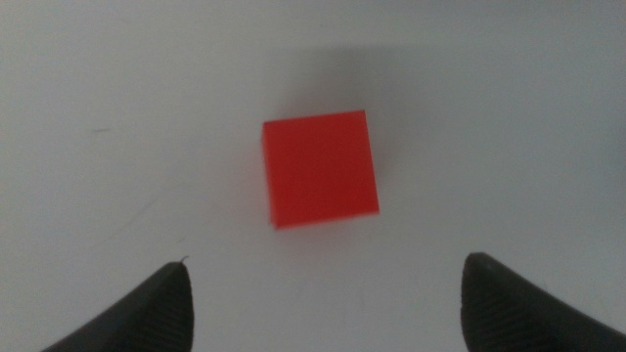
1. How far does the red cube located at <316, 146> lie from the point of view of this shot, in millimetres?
Roughly 210mm.
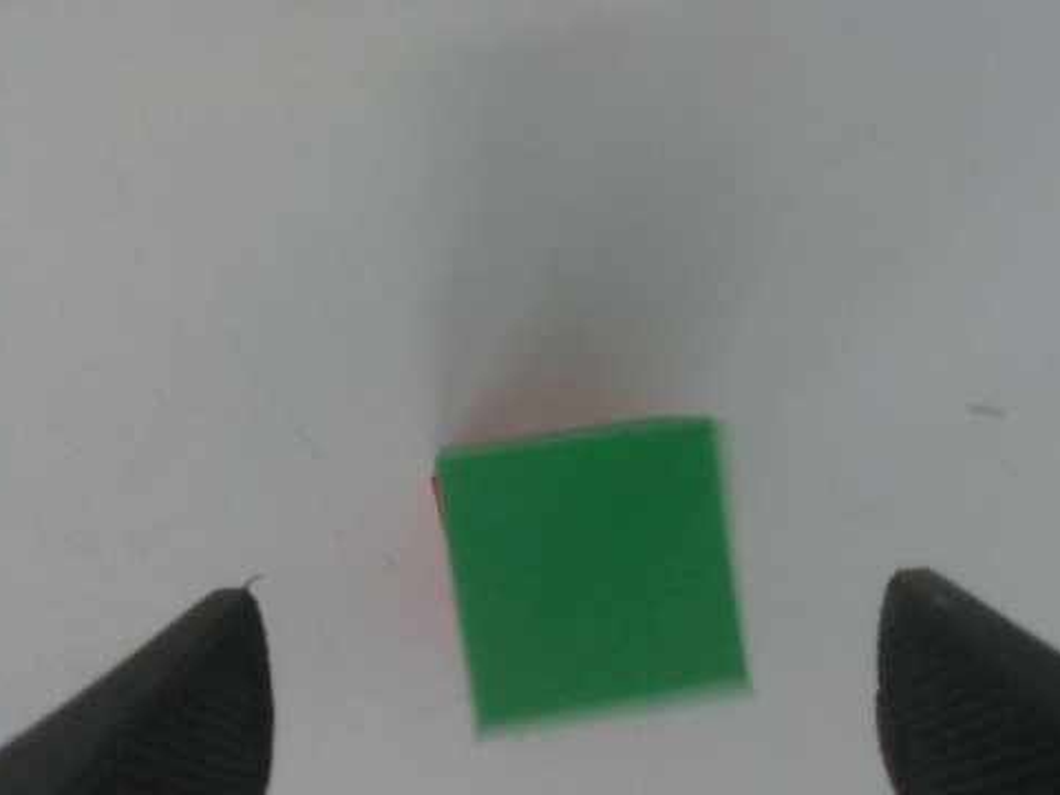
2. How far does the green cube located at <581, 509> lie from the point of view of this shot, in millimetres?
Roughly 168mm.
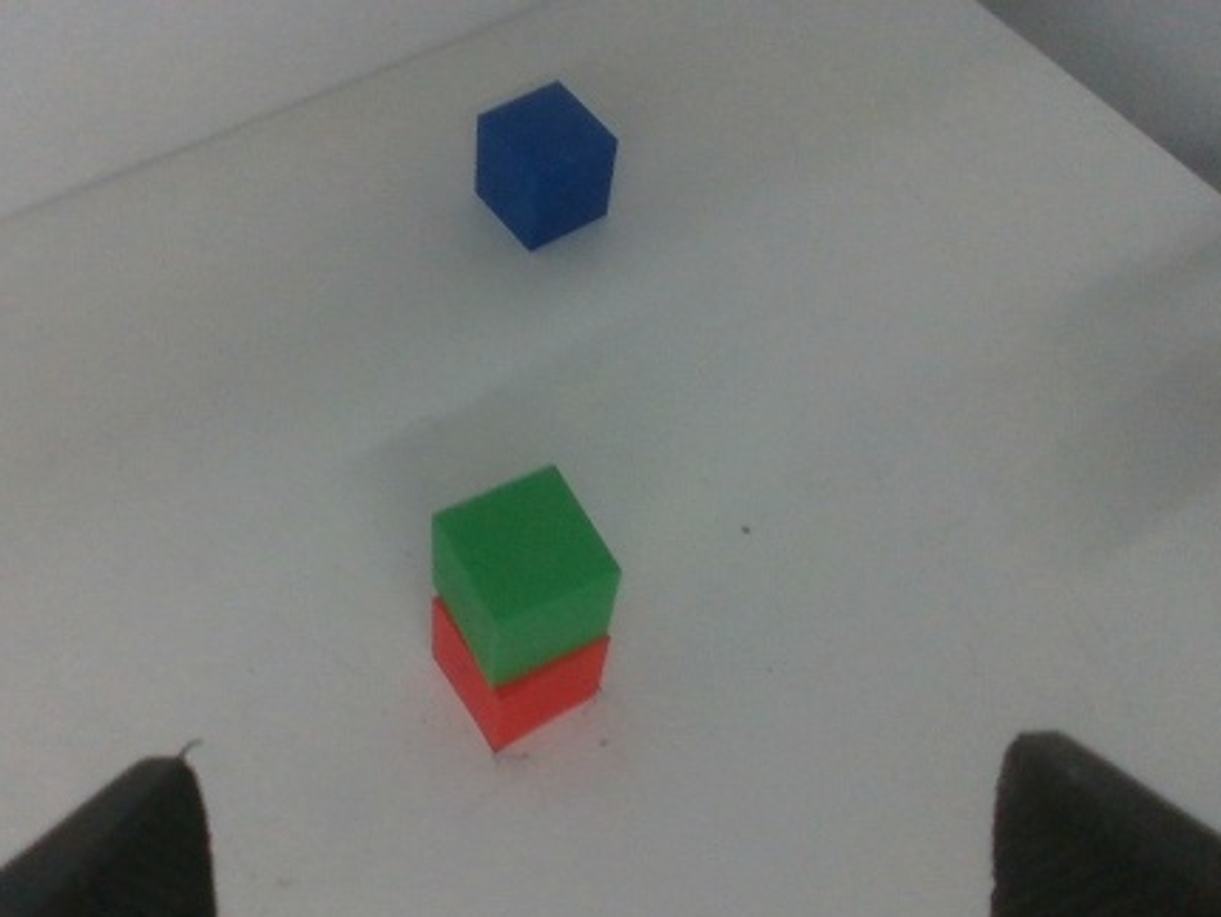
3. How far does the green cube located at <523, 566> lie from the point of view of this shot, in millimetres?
Roughly 433mm.
